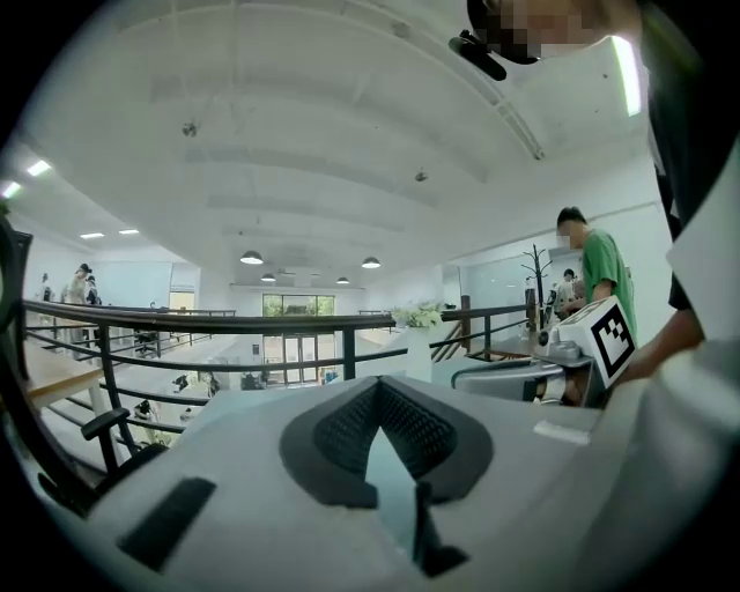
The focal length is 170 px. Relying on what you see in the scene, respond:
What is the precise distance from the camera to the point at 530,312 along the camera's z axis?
218.6 centimetres

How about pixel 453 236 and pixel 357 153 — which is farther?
pixel 453 236

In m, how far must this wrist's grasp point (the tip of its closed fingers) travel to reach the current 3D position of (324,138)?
3.358

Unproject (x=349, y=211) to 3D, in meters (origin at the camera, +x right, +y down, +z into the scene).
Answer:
(-0.669, -2.155, 4.300)

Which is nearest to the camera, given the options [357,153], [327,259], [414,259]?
[357,153]

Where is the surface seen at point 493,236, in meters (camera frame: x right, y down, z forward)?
(2.266, -1.096, 2.915)

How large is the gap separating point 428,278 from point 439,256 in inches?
27.08

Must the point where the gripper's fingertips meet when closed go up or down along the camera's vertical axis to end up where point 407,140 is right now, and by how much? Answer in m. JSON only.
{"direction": "up", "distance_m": 2.395}

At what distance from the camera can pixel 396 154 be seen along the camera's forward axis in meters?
2.593

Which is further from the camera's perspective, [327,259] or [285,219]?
[327,259]

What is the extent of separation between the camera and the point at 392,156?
8.683 ft

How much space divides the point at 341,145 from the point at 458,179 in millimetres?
2414

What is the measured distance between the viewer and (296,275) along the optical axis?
19.006 feet

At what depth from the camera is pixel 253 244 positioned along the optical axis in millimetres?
4889

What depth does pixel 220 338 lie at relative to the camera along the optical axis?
4.441 m

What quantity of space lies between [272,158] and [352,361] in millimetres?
3593

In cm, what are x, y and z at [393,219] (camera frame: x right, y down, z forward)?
(52.2, -211.8, 475.0)

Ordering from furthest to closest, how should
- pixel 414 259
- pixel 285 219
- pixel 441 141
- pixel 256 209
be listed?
1. pixel 414 259
2. pixel 285 219
3. pixel 256 209
4. pixel 441 141

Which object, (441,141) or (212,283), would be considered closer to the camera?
(441,141)

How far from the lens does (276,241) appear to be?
4930mm

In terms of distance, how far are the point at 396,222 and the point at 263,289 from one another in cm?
502.1

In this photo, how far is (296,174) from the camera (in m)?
2.871

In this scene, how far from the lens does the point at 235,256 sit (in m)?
5.045

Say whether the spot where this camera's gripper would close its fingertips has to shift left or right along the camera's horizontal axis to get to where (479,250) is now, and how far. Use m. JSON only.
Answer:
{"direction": "right", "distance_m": 2.101}

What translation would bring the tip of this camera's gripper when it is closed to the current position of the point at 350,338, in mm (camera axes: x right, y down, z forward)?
(-138, 186, 795)

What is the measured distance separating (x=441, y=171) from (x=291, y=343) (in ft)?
26.720

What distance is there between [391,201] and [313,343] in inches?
271.87
